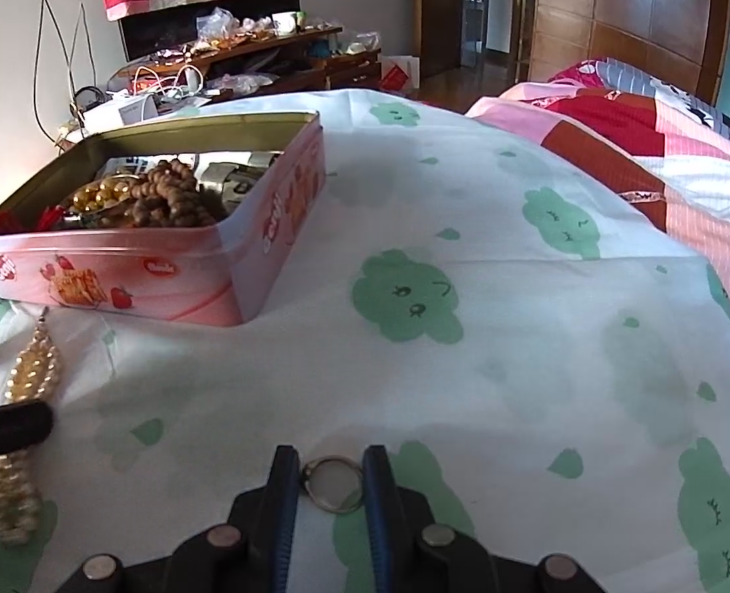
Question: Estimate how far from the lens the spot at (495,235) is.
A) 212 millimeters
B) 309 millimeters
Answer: A

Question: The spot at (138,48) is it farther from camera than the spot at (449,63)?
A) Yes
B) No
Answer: B

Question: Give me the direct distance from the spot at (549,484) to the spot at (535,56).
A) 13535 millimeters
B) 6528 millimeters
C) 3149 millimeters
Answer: C

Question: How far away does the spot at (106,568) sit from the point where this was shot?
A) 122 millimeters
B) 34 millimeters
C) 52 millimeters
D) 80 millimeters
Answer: C

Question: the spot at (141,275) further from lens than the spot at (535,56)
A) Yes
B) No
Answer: B

